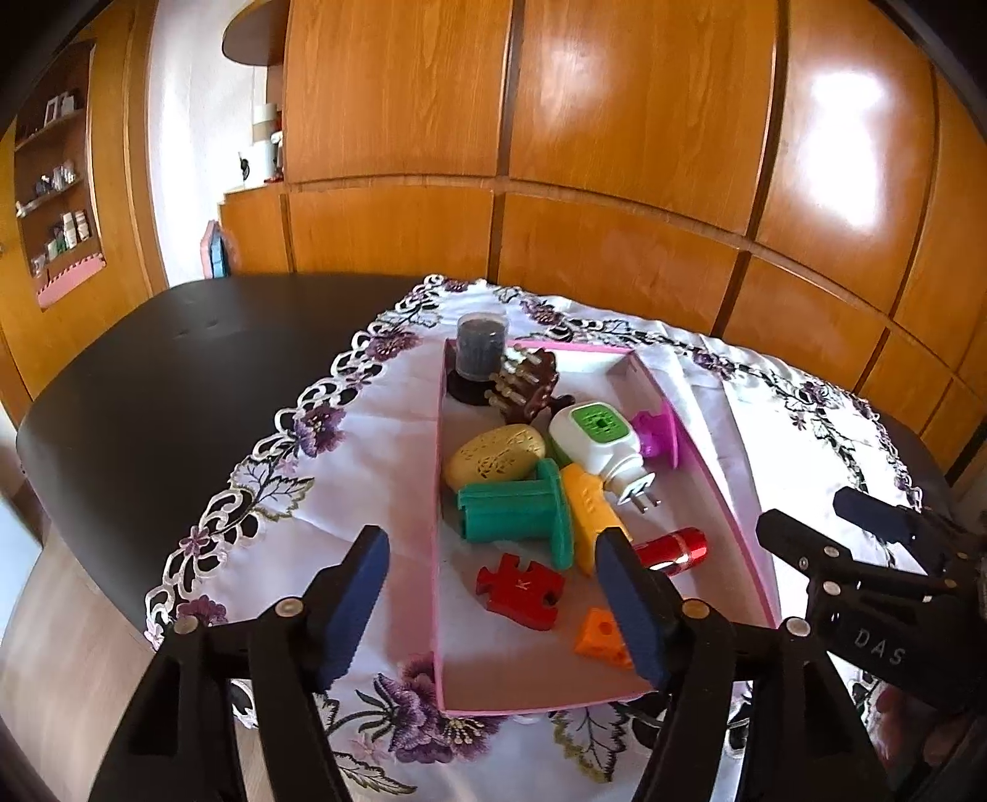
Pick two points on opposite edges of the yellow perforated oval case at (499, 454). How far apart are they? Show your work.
Actual size ~ 7.0 cm
Edge pixels: (444, 465), (545, 446)
Size in the image = sqrt((545 - 444)**2 + (465 - 446)**2) = 103 px
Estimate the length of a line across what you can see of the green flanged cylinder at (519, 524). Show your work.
Actual size ~ 6.2 cm
Edge pixels: (465, 540), (570, 510)
Size in the image = sqrt((570 - 465)**2 + (540 - 510)**2) = 109 px
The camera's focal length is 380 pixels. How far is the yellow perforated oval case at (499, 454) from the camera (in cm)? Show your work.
Distance from the camera = focal length * actual size / size in the image = 380 * 7.0 / 103 = 25.8 cm
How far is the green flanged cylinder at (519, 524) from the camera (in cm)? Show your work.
Distance from the camera = focal length * actual size / size in the image = 380 * 6.2 / 109 = 21.6 cm
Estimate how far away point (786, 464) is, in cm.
30.8
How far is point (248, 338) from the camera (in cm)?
40.4
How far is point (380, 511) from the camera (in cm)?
23.7
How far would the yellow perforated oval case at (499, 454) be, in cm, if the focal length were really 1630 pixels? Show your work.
Distance from the camera = focal length * actual size / size in the image = 1630 * 7.0 / 103 = 110.8 cm
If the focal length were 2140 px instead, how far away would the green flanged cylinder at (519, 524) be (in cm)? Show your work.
Distance from the camera = focal length * actual size / size in the image = 2140 * 6.2 / 109 = 121.7 cm
